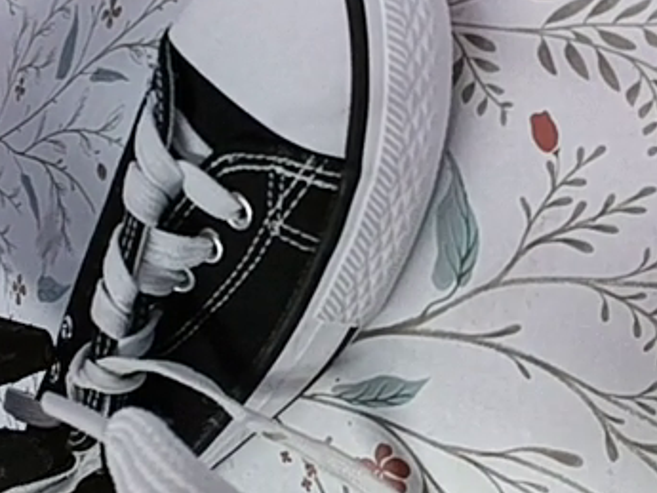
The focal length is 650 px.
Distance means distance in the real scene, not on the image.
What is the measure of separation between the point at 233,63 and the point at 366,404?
0.092 meters

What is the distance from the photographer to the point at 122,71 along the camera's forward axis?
242mm

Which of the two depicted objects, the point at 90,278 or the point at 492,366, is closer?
the point at 492,366

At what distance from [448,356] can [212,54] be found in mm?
92

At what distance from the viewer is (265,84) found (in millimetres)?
141

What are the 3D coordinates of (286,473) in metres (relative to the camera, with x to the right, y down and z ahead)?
(-0.012, 0.066, 0.183)

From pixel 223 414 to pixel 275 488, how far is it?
0.039 meters

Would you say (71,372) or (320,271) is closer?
(320,271)

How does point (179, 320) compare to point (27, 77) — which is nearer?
point (179, 320)

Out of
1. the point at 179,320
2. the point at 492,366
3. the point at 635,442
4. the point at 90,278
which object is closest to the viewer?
the point at 635,442

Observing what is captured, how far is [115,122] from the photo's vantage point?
9.62 inches

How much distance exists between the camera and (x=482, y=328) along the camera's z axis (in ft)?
0.486

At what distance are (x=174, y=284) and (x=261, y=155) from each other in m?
0.044

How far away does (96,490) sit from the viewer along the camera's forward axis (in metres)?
0.189

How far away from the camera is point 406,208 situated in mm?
142

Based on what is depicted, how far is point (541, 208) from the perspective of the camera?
0.460ft

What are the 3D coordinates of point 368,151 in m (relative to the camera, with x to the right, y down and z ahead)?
(0.008, -0.019, 0.132)

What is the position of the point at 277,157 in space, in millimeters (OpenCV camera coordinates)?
(-11, -20, 143)

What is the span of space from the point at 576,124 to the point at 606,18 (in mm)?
26

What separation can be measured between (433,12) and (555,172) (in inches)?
1.74

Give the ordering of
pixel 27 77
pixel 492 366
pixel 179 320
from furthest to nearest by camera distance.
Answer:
pixel 27 77 > pixel 179 320 > pixel 492 366

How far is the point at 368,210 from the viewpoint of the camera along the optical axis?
0.136m

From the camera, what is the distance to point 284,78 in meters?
0.138
